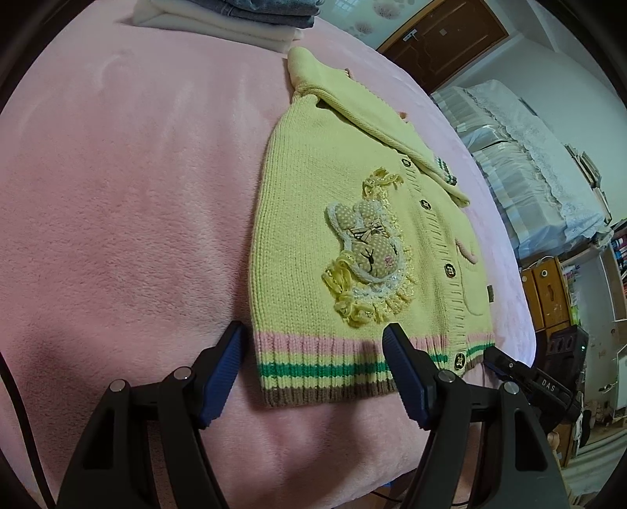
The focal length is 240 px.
the surface at x=374, y=344 z-depth: 4.9 in
greater camera distance (the surface at x=380, y=133, the surface at x=345, y=414): the surface at x=380, y=133
the surface at x=143, y=224 observed depth: 3.5 in
range the surface at x=165, y=373 to the surface at x=143, y=224: 2.6 in
closer: the surface at x=165, y=373 or the surface at x=223, y=257: the surface at x=165, y=373
estimated 3D distance, the surface at x=345, y=414 to the surface at x=380, y=133: 9.6 in
range to the surface at x=419, y=409: 2.5 in
distance between the surface at x=419, y=409 and the surface at x=223, y=257: 3.9 in
